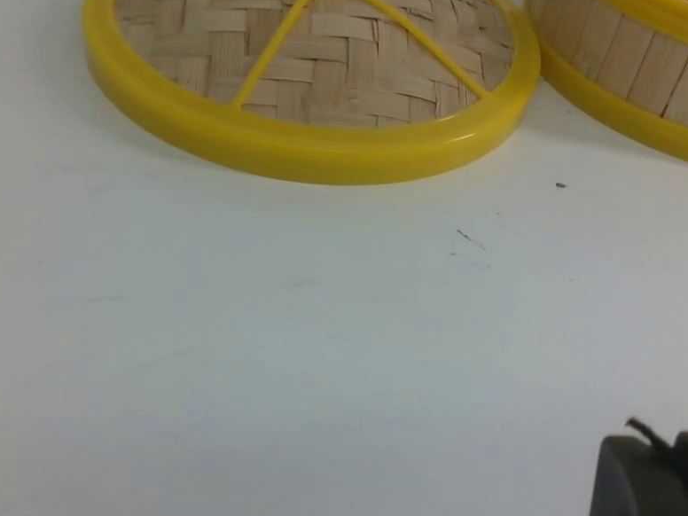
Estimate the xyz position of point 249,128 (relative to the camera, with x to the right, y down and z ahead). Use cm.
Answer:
(-3.7, -5.1, 31.5)

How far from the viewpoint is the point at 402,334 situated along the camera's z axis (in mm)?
269

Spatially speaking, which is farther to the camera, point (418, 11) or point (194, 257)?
point (418, 11)

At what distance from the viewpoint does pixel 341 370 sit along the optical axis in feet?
0.84

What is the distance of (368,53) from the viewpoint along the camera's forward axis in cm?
34.5

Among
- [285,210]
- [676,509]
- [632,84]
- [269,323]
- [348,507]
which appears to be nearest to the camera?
[676,509]

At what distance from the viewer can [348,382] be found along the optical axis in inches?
9.92

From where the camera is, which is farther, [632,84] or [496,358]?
[632,84]

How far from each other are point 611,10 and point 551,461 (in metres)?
0.22

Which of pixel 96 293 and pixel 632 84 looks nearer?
pixel 96 293

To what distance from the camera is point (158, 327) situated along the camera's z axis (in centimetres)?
25.9

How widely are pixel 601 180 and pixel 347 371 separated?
0.16 m

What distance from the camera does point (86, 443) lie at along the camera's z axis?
0.22m

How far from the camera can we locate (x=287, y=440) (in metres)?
0.23

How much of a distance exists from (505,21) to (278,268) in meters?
0.20

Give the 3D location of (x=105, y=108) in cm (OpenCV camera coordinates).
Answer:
(-10.2, -6.4, 34.6)

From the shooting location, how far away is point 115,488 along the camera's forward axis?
0.21 metres

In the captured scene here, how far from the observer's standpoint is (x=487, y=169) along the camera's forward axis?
348mm

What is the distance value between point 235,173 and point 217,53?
2.09 inches

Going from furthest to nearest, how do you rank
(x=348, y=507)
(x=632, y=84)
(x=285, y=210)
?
(x=632, y=84) > (x=285, y=210) > (x=348, y=507)

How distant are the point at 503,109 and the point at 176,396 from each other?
0.20m

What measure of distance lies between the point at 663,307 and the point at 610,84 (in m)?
0.13

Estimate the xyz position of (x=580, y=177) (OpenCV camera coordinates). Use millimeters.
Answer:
(103, -35, 352)
